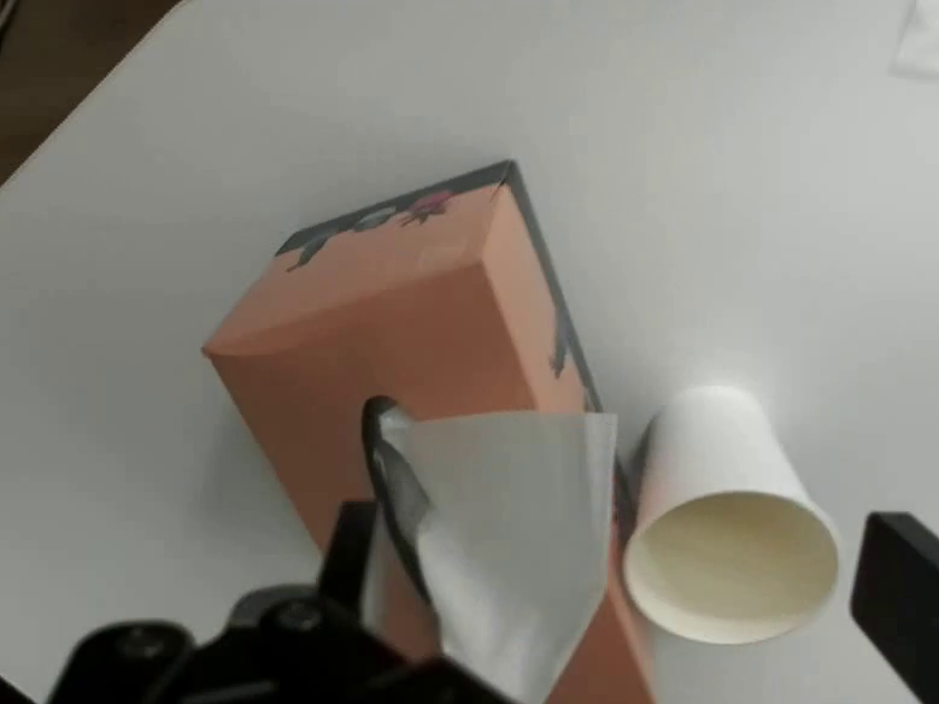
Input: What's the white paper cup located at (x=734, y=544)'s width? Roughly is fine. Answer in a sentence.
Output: The white paper cup located at (x=734, y=544) has a width of 3 in.
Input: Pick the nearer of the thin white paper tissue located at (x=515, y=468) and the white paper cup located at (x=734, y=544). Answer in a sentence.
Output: In the comparison between the thin white paper tissue located at (x=515, y=468) and the white paper cup located at (x=734, y=544), the closer to the camera is the thin white paper tissue.
